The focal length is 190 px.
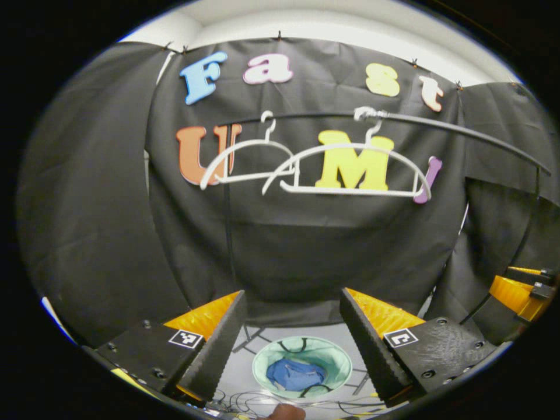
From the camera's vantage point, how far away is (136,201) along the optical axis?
0.667 m

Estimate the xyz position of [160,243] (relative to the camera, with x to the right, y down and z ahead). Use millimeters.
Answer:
(-627, 191, 813)

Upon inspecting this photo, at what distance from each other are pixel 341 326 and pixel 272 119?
4.677ft

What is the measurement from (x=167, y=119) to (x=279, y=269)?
1.018m

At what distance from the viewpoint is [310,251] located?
86.2 cm

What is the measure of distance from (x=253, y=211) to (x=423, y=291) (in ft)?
3.709

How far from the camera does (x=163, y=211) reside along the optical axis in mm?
831

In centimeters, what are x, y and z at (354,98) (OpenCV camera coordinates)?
(31.1, -55.4, 62.9)

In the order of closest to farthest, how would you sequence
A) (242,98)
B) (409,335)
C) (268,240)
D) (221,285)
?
(409,335), (242,98), (268,240), (221,285)

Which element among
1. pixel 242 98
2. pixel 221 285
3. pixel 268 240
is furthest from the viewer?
pixel 221 285

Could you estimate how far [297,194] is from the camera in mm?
790

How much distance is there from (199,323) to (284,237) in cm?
76.7

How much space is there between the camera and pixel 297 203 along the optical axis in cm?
80.0

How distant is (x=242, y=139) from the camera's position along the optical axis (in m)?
0.741

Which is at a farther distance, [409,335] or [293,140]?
[293,140]

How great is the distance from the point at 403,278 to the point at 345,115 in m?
0.987

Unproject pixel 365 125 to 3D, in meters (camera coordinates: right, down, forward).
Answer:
(0.352, -0.413, 0.656)

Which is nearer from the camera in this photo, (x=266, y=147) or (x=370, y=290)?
(x=266, y=147)

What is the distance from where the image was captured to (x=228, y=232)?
0.640 meters

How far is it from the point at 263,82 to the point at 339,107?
0.354 metres

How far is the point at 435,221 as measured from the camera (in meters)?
0.707

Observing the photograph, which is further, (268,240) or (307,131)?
(268,240)

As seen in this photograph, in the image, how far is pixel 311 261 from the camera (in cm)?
87.8
